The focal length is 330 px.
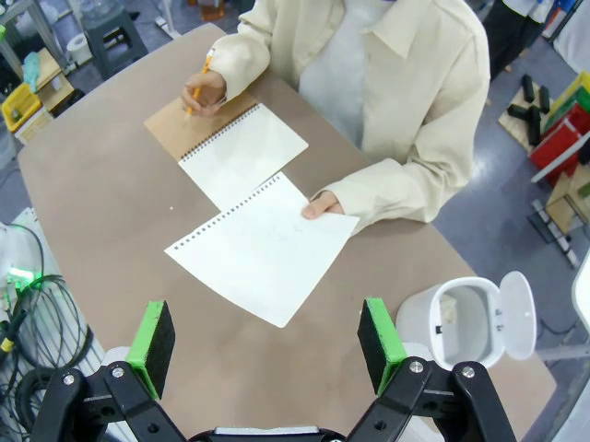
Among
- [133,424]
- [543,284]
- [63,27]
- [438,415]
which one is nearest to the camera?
[133,424]

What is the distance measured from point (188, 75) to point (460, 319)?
2.423 ft

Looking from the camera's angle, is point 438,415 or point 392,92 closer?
point 438,415

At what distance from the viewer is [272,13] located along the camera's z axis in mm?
619

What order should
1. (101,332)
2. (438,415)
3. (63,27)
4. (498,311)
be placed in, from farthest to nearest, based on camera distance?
(63,27) > (101,332) > (498,311) > (438,415)

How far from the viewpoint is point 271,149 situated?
24.32 inches

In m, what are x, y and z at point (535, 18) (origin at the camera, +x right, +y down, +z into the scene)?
(1.165, -1.022, 1.086)

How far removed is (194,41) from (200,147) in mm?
333

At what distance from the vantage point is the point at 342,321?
1.719ft

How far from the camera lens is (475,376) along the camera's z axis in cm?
8.5

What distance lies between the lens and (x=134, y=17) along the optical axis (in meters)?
1.933

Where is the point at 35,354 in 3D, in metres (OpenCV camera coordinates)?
(-0.616, 0.300, 0.577)

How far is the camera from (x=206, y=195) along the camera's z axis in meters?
0.581

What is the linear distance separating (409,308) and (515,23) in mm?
1586

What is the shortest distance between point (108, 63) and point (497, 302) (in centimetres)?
220.5

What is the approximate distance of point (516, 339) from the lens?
347mm

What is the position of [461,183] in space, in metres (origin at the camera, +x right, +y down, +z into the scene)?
(0.303, -0.082, 0.559)

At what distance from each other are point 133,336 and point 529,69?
3105mm

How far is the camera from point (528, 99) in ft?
6.064

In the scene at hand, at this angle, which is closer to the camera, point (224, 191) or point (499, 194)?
point (224, 191)

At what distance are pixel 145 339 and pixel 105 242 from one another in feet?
1.719

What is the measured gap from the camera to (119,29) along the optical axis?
1727 millimetres

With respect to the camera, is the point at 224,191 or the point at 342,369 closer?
the point at 342,369
